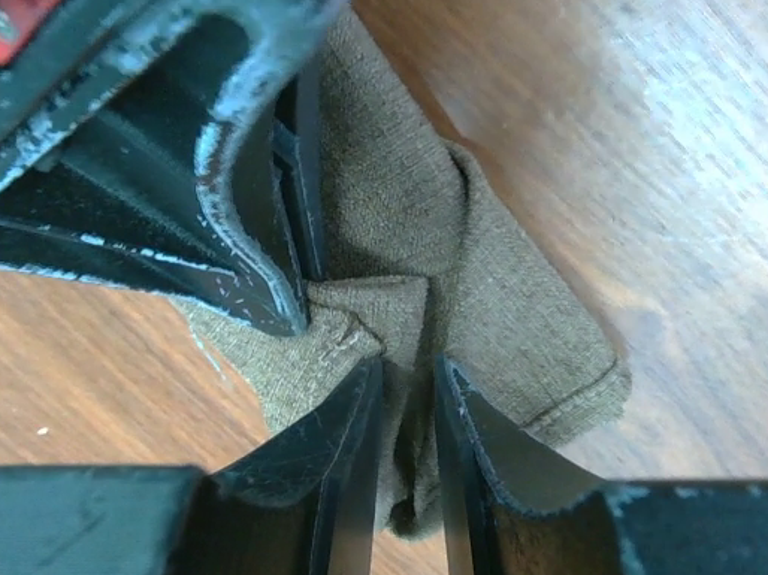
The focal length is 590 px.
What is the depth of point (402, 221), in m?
0.146
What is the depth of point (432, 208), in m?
0.142
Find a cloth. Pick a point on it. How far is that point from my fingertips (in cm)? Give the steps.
Where the fingertips would meet: at (405, 369), depth ≈ 14.9 cm
Cloth: at (437, 271), depth ≈ 14.9 cm
Ahead = object depth - fingertip depth = 14.9 - 14.9 = 0.0 cm
Right of the fingertips ≈ 0.8 cm
Down from the fingertips ≈ -2.5 cm
Distance = sqrt(ahead^2 + right^2 + down^2) = sqrt(0.0^2 + 0.8^2 + (-2.5)^2) = 2.6 cm
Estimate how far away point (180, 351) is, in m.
0.188
